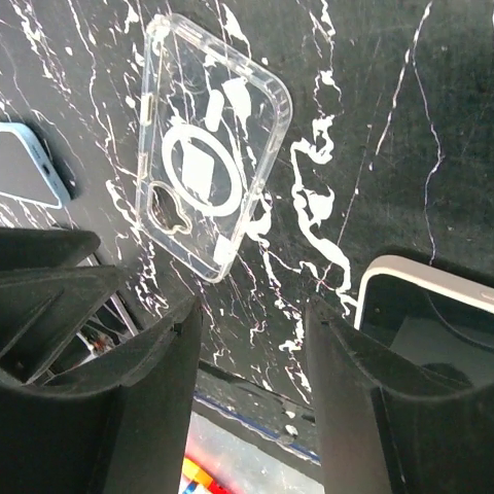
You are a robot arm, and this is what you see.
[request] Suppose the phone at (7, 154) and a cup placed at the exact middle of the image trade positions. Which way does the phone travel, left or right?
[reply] right
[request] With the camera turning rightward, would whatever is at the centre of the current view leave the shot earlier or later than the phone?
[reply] later
